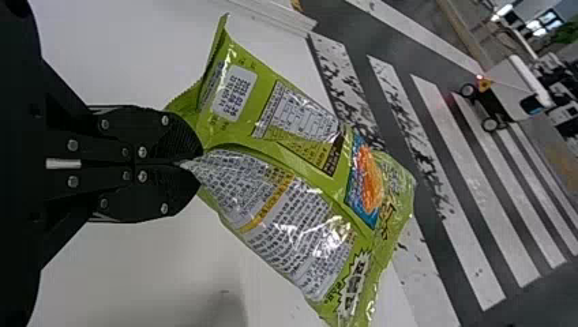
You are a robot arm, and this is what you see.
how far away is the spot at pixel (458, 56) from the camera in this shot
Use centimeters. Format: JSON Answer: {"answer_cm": 501.0}
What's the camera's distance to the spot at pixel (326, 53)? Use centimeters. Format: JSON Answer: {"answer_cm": 235.5}
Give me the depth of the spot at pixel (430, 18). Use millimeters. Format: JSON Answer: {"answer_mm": 5182}
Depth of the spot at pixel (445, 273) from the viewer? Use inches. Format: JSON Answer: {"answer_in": 73.5}
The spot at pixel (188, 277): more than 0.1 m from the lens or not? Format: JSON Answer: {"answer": true}
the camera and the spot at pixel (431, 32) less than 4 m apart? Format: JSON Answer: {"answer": false}
